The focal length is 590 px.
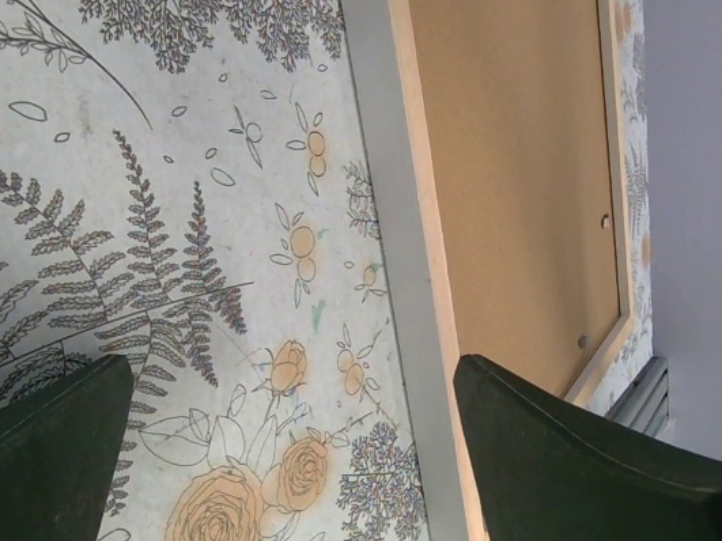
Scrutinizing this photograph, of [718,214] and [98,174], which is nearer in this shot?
[98,174]

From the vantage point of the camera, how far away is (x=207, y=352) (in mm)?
171

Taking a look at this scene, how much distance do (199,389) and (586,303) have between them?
1.184 feet

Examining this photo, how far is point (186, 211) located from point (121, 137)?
2.8 cm

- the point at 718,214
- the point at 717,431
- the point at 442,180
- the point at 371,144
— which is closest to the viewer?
the point at 371,144

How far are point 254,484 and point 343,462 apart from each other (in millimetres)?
48

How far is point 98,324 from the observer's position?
14.2 centimetres

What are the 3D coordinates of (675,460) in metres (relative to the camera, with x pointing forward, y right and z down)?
(0.083, 0.043, 0.026)

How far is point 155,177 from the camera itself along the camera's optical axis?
0.514ft

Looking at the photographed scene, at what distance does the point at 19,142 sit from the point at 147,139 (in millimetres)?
35

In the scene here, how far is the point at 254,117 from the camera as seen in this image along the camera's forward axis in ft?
0.61

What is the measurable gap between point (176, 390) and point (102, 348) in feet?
0.09

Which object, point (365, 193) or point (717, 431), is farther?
point (717, 431)

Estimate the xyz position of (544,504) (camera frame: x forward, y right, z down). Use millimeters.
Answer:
(99, 30, 39)

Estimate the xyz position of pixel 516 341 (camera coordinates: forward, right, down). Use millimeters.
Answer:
(344, 88, 41)

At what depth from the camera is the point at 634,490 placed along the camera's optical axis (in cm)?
7.4

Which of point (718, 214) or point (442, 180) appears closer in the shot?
point (442, 180)

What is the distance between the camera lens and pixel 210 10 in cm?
17.3

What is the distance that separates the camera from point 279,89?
197mm

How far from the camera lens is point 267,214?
192 millimetres

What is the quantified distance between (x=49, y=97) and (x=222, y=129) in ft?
0.18

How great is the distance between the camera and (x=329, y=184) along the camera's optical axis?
0.717ft

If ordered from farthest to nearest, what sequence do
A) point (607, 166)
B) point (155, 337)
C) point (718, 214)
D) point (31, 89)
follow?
point (718, 214) → point (607, 166) → point (155, 337) → point (31, 89)
